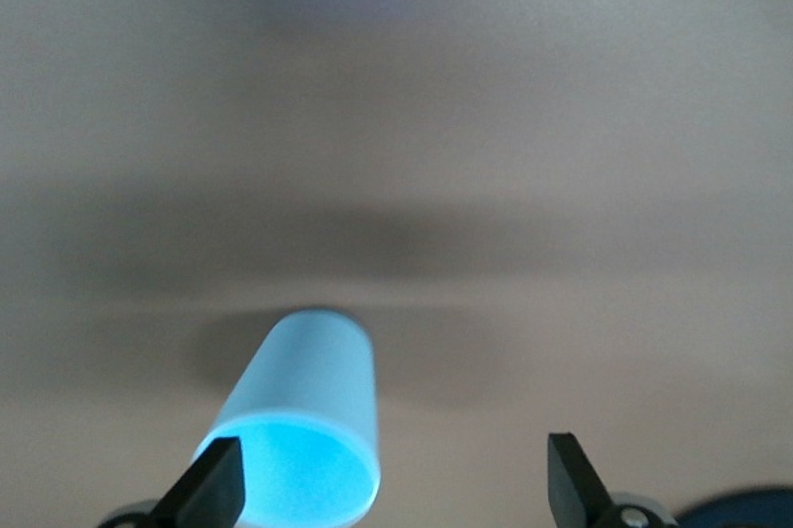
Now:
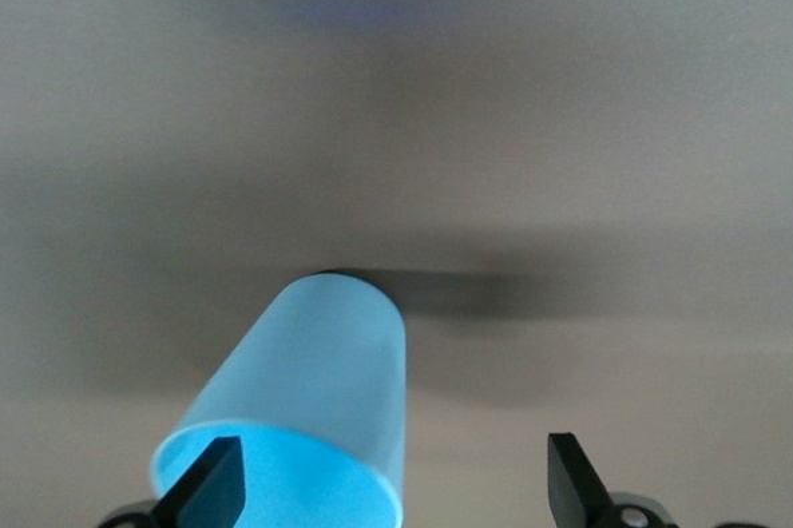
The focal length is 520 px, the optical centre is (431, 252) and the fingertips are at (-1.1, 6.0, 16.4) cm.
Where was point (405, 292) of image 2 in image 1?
[374, 320]
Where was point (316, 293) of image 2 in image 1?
[305, 322]
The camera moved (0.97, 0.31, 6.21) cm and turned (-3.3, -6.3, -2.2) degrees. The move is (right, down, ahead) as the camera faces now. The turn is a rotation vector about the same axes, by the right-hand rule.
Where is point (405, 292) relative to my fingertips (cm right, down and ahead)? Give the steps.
Match in image 1: (374, 320)
Lens distortion: small
Without the rotation = (374, 320) rotated by (3.3, 6.3, 2.2) degrees = (430, 288)
Parallax in x = 430 − 405 = 25 px
Pixels from centre = 430 − 431 = -1 px
Depth = (focal length × move right − pixels from centre × move ahead) / parallax = (520 × 0.97 − (-1) × 6.21) / 25 = (504.4 − (-6.21)) / 25 = 510.61 / 25 = 20.4 cm
Right of the camera = (x − centre x) × depth / focal length = (405 − 431) × 20.4 / 520 = -1.0 cm
Down from the camera = (y − centre y) × depth / focal length = (292 − 252) × 20.4 / 520 = 1.6 cm
Offset = (right, down, depth) − fingertips = (-1.0, 1.6, 20.4) − (-1.1, 6.0, 16.4) = (0.1, -4.4, 4.0) cm
Would closing now pinch that exact spot? no
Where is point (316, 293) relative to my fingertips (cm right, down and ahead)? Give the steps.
Match in image 1: (305, 322)
Lens distortion: small
Without the rotation = (305, 322) rotated by (3.3, 6.3, 2.2) degrees = (363, 287)
Parallax in x = 363 − 316 = 47 px
Pixels from centre = 363 − 431 = -68 px
Depth = (focal length × move right − pixels from centre × move ahead) / parallax = (520 × 0.97 − (-68) × 6.21) / 47 = (504.4 − (-422.28)) / 47 = 926.68 / 47 = 19.7 cm
Right of the camera = (x − centre x) × depth / focal length = (316 − 431) × 19.7 / 520 = -4.4 cm
Down from the camera = (y − centre y) × depth / focal length = (293 − 252) × 19.7 / 520 = 1.6 cm
Offset = (right, down, depth) − fingertips = (-4.4, 1.6, 19.7) − (-1.1, 6.0, 16.4) = (-3.3, -4.4, 3.3) cm
Would closing now pinch that exact spot? no
